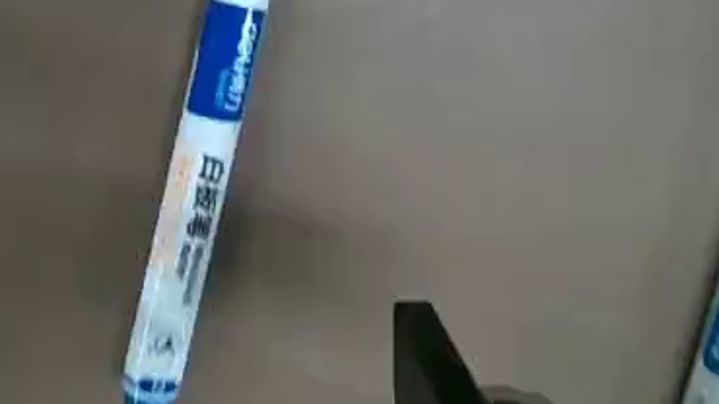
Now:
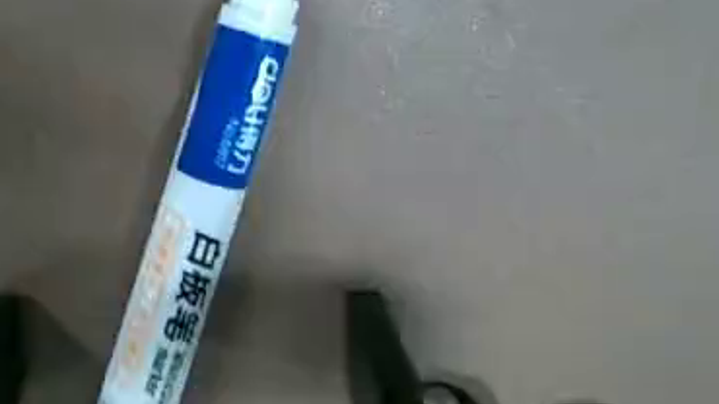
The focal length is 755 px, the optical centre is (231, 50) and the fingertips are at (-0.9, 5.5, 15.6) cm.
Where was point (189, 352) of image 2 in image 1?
[207, 246]
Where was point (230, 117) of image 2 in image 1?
[223, 68]
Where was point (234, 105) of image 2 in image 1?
[225, 59]
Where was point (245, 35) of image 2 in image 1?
[230, 6]
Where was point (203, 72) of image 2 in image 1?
[200, 36]
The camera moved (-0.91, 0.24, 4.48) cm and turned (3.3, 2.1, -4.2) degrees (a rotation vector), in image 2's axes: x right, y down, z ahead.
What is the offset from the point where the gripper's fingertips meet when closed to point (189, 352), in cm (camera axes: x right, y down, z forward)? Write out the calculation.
Match in image 1: (207, 246)
Lens distortion: small
With the camera's turn undone = (207, 246) rotated by (-3.3, -2.1, 4.2) degrees = (162, 290)
Shift in y = 290 − 352 = -62 px
Pixels from centre = 290 − 50 = 240 px
Depth = (focal length × move down − pixels from centre × move ahead) ÷ shift = (755 × 0.24 − 240 × 4.48) ÷ (-62) = (181.2 − 1075.2) ÷ (-62) = -894 ÷ (-62) = 14.4 cm
Right of the camera = (x − centre x) × depth ÷ focal length = (189 − 231) × 14.4 ÷ 755 = -0.8 cm
Down from the camera = (y − centre y) × depth ÷ focal length = (352 − 50) × 14.4 ÷ 755 = 5.8 cm
From the fingertips = (right, down, depth) − fingertips = (-0.8, 5.8, 14.4) − (-0.9, 5.5, 15.6) = (0.1, 0.3, -1.2) cm
Would closing now pinch that exact spot? yes
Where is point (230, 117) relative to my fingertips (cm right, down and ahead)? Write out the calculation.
Match in image 1: (223, 68)
Lens distortion: small
With the camera's turn undone = (223, 68) rotated by (-3.3, -2.1, 4.2) degrees = (192, 110)
Shift in x = 192 − 230 = -38 px
Pixels from centre = 192 − 231 = -39 px
Depth = (focal length × move right − pixels from centre × move ahead) ÷ shift = (755 × (-0.91) − (-39) × 4.48) ÷ (-38) = (-687.05 − (-174.72)) ÷ (-38) = -512.33 ÷ (-38) = 13.5 cm
Right of the camera = (x − centre x) × depth ÷ focal length = (230 − 231) × 13.5 ÷ 755 = 0.0 cm
Down from the camera = (y − centre y) × depth ÷ focal length = (117 − 50) × 13.5 ÷ 755 = 1.2 cm
From the fingertips = (right, down, depth) − fingertips = (0.0, 1.2, 13.5) − (-0.9, 5.5, 15.6) = (0.9, -4.3, -2.1) cm
Would closing now pinch that exact spot? no
